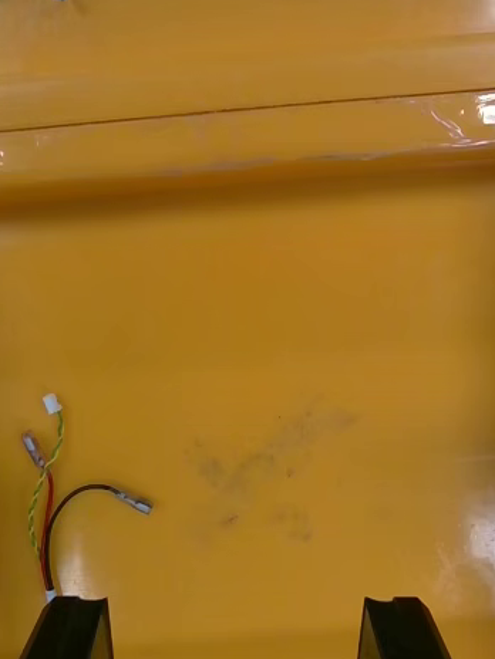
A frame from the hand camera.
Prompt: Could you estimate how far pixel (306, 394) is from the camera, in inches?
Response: I'd say 10.1 inches.

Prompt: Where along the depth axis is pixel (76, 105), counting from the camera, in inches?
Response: That's 6.5 inches.

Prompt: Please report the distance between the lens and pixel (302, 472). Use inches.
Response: It's about 10.4 inches away.

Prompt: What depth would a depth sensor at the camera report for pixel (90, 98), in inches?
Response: 6.5 inches.

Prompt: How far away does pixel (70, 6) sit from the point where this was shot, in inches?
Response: It's 8.5 inches away.

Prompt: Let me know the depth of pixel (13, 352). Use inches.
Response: Pixel (13, 352) sits about 9.8 inches away.

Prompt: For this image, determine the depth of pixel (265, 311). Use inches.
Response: Maybe 9.7 inches.

